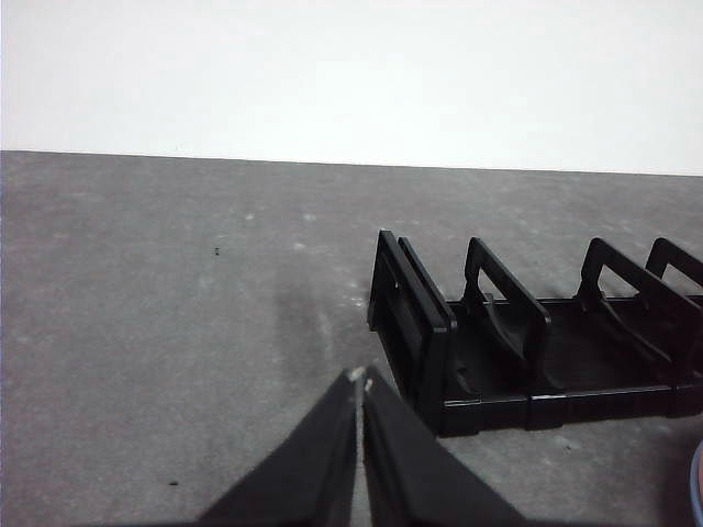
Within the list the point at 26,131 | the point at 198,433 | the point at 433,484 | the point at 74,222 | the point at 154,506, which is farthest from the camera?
the point at 26,131

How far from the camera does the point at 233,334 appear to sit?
1.167 feet

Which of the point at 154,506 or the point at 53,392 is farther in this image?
the point at 53,392

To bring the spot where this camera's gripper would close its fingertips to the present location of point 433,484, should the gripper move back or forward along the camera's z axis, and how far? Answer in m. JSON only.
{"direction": "back", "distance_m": 0.049}

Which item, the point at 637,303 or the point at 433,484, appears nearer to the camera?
the point at 433,484

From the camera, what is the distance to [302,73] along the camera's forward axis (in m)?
0.67

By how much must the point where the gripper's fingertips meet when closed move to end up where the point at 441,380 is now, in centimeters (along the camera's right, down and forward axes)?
(4.2, 3.2, 14.0)

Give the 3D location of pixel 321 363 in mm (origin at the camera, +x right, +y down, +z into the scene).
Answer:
(-26, 68, 336)

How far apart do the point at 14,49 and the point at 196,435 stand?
58.3 centimetres

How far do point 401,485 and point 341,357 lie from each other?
272mm

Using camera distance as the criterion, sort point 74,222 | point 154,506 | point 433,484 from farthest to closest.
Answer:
point 74,222, point 154,506, point 433,484

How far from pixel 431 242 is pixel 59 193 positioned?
15.96 inches

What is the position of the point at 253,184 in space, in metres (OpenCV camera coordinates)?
(-0.134, -0.099, 0.623)

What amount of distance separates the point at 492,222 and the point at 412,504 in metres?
0.55

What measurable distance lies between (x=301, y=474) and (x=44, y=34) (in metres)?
0.71

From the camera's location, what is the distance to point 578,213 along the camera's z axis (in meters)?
0.64

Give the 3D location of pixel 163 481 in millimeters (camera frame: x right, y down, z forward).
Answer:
(-97, 108, 248)

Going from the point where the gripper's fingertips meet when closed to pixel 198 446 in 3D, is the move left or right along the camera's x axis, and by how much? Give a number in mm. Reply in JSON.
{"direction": "left", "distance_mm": 88}

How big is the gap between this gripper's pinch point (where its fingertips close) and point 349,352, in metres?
0.23

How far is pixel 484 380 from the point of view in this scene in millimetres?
327

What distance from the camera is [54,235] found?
0.46 m

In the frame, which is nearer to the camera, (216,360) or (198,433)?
(198,433)

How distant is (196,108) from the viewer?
0.67 meters

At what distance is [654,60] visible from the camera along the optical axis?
739mm

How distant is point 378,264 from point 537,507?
0.18 m

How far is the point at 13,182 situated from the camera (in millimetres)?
562

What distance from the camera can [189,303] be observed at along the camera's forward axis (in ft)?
1.26
